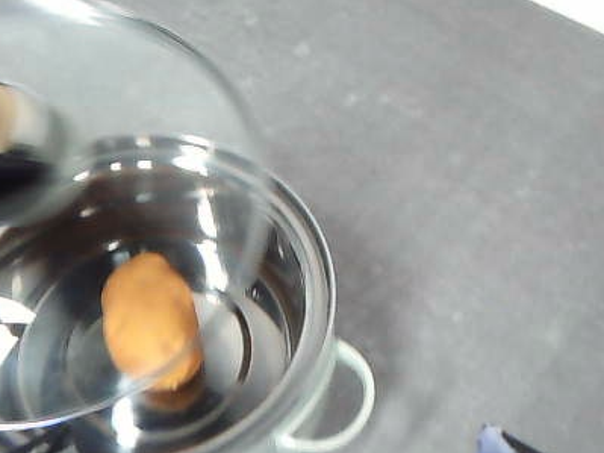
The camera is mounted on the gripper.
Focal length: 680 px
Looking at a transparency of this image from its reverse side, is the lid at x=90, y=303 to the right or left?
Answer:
right
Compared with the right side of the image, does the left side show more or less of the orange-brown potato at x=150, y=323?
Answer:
more
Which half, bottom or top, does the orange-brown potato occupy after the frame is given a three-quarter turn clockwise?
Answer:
bottom
